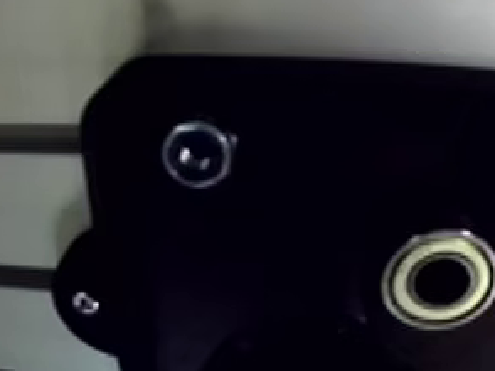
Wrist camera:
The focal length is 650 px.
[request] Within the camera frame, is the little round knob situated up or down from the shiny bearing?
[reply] up
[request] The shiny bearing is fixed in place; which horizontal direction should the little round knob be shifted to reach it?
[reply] right
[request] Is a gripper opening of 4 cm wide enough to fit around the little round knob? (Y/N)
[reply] Y
